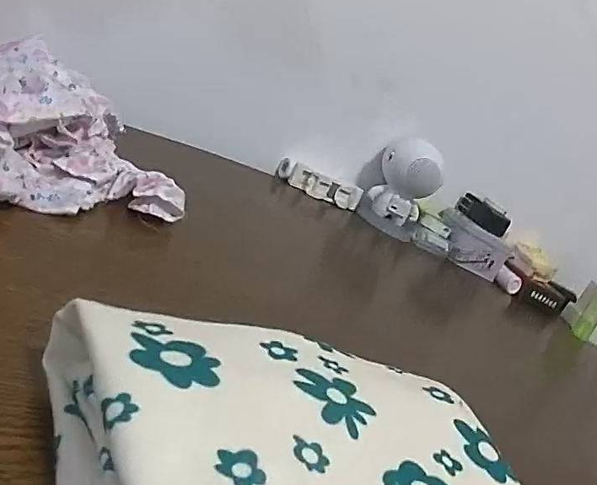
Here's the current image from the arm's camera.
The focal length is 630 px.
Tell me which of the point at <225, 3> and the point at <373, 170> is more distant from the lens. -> The point at <373, 170> is farther.
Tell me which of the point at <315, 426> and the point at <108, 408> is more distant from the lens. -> The point at <315, 426> is farther.
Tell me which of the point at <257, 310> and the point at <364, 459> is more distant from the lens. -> The point at <257, 310> is farther.
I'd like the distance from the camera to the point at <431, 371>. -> It's about 464 millimetres away.
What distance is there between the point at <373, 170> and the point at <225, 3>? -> About 309 millimetres, straight-line.
